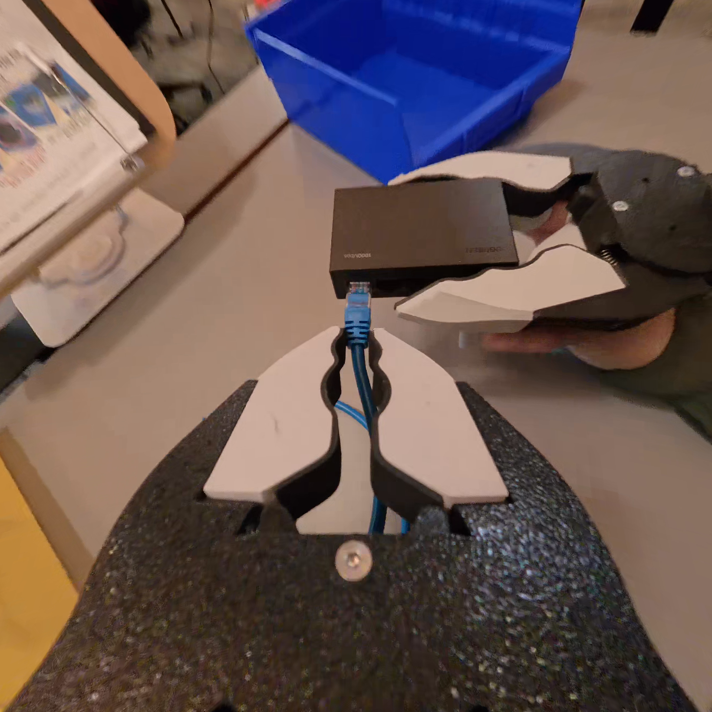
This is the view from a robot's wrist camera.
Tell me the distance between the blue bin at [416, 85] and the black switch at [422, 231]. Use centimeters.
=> 41 centimeters or so.
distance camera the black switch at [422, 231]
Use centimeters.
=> Its depth is about 14 centimeters.
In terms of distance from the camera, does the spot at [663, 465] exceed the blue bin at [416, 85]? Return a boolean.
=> false
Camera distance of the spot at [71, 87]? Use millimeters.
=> The spot at [71, 87] sits about 255 millimeters away.
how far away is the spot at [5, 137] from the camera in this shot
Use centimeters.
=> 24 centimeters, roughly.
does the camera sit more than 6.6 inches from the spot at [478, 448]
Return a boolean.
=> false
